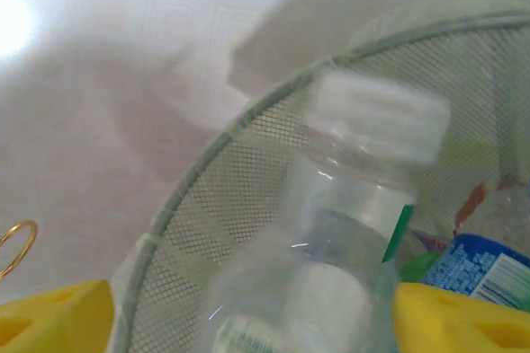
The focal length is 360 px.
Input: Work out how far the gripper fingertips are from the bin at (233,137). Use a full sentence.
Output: Measured from the fingertips, the bin at (233,137) is 14.7 cm away.
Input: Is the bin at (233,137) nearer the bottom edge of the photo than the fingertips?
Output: No.
